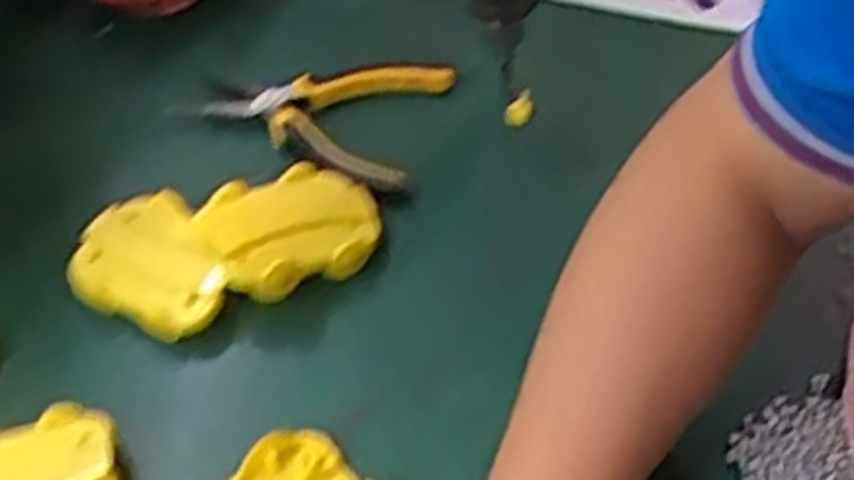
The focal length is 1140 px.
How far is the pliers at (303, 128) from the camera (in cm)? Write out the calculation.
Edges: (204, 103), (409, 193)
Actual size across the view ≈ 12.6 cm
Size in the image = √((409 − 204)² + (193 − 103)²) = 224 px
Distance = focal length × actual size ÷ size in the image = 1140 × 12.6 ÷ 224 = 64.1 cm
